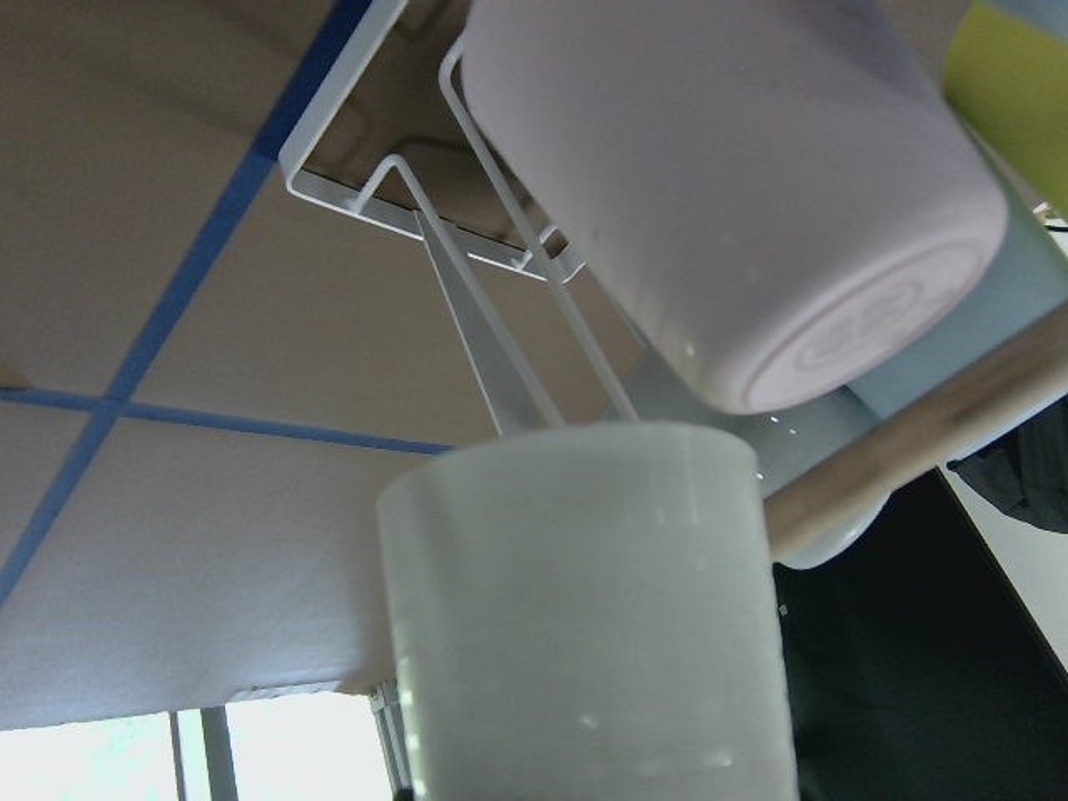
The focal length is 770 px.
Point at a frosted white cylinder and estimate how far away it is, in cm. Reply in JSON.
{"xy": [588, 646], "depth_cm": 9.9}
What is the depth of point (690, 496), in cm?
10.9
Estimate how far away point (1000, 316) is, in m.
0.187
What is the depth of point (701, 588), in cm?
10.7
